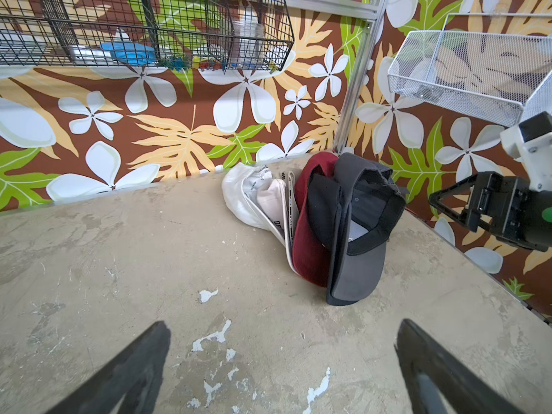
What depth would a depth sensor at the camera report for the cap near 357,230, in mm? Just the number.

455

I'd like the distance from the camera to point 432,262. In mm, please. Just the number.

499

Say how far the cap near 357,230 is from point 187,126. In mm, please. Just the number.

468

